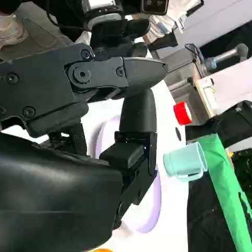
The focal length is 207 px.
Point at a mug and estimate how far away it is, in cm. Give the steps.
Pixel: (185, 160)
Edge pixels: (166, 170), (205, 157)
Span in the image = √((205 - 166)² + (170 - 157)²) = 41 px
Physical span ≈ 11.1 cm
Depth = focal length · physical span / span in the image = 207 · 11.1 / 41 = 56.0 cm
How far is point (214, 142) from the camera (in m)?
1.116
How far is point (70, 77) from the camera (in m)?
0.076
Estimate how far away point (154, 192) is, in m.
0.400
